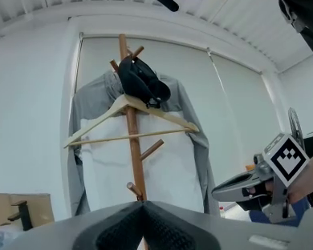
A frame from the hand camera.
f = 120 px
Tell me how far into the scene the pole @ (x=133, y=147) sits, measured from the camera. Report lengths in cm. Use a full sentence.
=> The pole @ (x=133, y=147) lies at roughly 37cm from the camera.
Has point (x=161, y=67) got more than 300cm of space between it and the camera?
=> no
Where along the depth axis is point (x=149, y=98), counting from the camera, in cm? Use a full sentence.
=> Point (x=149, y=98) is at a depth of 37cm.
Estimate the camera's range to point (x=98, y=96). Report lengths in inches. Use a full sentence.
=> Measured from the camera, point (x=98, y=96) is 17in away.
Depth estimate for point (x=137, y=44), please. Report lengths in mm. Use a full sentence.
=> In camera coordinates, point (x=137, y=44) has a depth of 1351mm.
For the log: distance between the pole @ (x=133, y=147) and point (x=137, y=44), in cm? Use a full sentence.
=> Measured point to point, the pole @ (x=133, y=147) and point (x=137, y=44) are 145cm apart.
